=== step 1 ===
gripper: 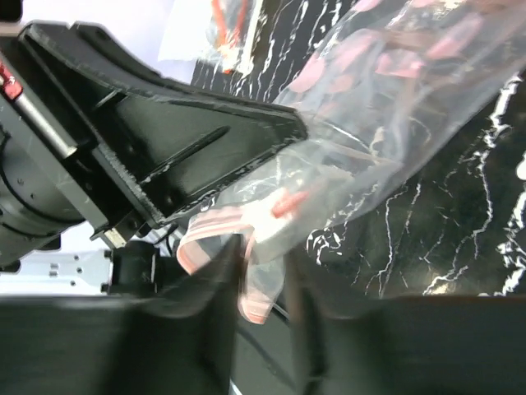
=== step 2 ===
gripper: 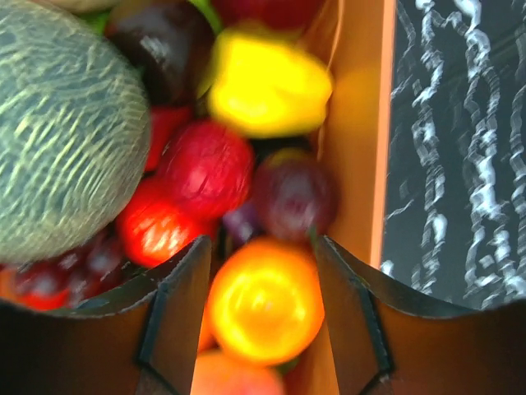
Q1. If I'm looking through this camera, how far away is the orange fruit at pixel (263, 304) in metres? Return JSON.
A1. {"answer_m": 0.204}

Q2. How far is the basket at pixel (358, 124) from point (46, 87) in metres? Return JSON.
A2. {"answer_m": 0.155}

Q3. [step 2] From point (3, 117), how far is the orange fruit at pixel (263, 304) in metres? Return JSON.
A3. {"answer_m": 0.160}

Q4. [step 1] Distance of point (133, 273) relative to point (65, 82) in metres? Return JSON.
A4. {"answer_m": 0.380}

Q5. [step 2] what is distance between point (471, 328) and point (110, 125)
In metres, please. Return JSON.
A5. {"answer_m": 0.141}

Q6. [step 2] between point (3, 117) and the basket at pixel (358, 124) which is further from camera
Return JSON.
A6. {"answer": "basket at pixel (358, 124)"}

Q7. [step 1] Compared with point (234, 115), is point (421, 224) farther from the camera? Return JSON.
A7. {"answer": true}

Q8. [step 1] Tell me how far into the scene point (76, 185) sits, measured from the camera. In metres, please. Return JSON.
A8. {"answer_m": 0.140}

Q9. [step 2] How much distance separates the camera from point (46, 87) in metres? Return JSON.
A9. {"answer_m": 0.115}

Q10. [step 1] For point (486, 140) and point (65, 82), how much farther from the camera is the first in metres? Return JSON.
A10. {"answer_m": 0.111}

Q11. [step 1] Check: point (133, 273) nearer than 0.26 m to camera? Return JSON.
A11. {"answer": false}

